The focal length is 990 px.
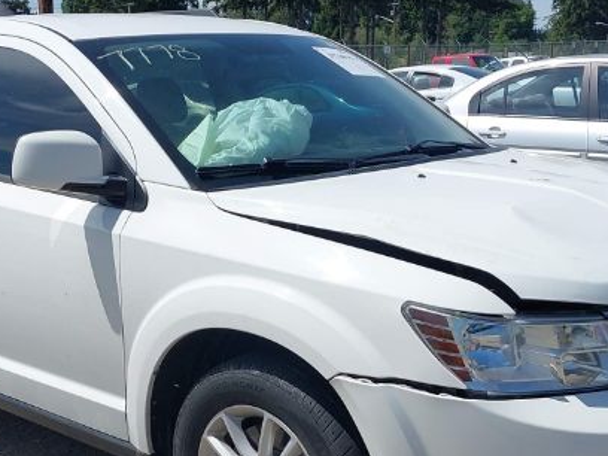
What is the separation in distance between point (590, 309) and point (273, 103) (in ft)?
5.10

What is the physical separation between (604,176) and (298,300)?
4.82ft

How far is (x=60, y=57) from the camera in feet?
12.3

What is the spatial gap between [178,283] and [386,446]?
0.89 m

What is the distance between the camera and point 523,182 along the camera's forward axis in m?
3.46

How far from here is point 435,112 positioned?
4.51 meters

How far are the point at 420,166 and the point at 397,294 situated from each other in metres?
1.12

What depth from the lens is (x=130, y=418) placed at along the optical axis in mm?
3364

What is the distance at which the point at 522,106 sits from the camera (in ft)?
29.5

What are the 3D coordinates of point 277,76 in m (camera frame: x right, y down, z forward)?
(-0.11, -0.60, 4.01)

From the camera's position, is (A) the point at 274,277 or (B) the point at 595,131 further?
(B) the point at 595,131

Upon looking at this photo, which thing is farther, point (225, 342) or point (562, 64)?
point (562, 64)

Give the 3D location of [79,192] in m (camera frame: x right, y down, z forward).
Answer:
(-0.79, -0.12, 3.47)

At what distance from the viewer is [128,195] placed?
3.35 meters

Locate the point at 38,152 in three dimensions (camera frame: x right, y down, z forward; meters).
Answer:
(-0.86, -0.24, 3.19)

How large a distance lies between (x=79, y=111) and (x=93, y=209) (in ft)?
1.32

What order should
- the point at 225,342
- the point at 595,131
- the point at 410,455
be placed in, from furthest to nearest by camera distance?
the point at 595,131 > the point at 225,342 > the point at 410,455

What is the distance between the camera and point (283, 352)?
2.97 meters

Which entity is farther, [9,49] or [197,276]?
[9,49]

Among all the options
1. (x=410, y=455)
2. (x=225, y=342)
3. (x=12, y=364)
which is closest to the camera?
(x=410, y=455)

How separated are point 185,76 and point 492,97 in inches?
231

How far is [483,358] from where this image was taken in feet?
8.52

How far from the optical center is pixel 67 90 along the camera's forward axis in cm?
367
